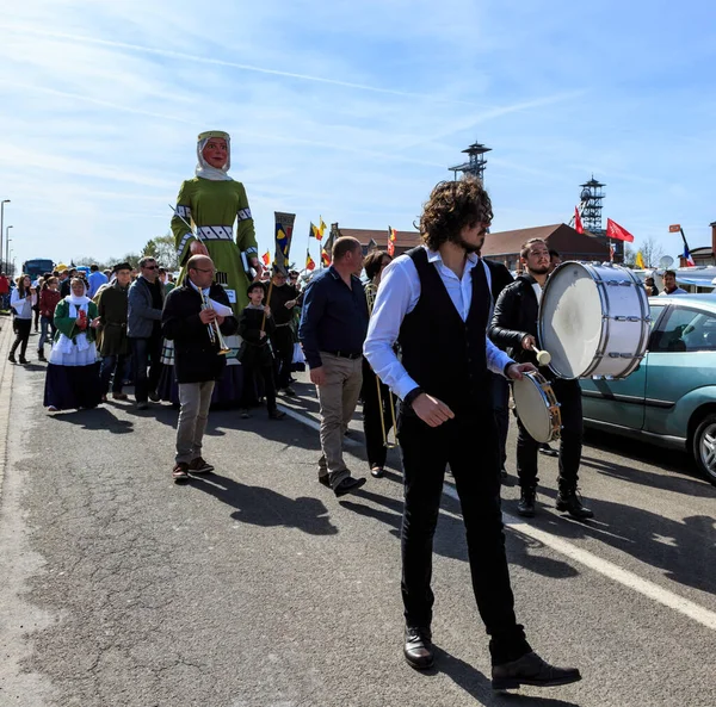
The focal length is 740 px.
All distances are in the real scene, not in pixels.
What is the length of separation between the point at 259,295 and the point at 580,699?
734 centimetres

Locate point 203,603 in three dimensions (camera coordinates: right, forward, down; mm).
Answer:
(-769, 3668, 1247)

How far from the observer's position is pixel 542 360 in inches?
164

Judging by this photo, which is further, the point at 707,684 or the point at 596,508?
the point at 596,508

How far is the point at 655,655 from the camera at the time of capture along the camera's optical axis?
3129 millimetres

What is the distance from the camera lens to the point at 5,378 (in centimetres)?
1252

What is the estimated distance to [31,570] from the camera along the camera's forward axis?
414 cm

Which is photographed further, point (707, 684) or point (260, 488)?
point (260, 488)

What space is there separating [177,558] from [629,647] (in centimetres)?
248

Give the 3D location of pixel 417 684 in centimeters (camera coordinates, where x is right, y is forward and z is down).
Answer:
(23, 291, 131)

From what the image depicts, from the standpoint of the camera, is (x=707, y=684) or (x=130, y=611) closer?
(x=707, y=684)

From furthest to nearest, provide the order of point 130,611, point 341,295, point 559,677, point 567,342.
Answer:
point 341,295
point 567,342
point 130,611
point 559,677

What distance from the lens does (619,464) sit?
22.2 feet

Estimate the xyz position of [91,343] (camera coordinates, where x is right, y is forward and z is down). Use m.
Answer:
(-3.50, 9.68, -0.13)

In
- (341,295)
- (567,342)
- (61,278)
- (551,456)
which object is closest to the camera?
(567,342)

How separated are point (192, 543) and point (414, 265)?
2530 mm

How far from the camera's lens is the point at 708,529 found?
192 inches

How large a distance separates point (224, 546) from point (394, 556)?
1.04m

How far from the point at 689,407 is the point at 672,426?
0.82 feet

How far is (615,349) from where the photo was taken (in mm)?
4543

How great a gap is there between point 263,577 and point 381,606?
725 millimetres

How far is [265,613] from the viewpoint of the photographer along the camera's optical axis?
140 inches

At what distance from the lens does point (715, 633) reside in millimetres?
3334
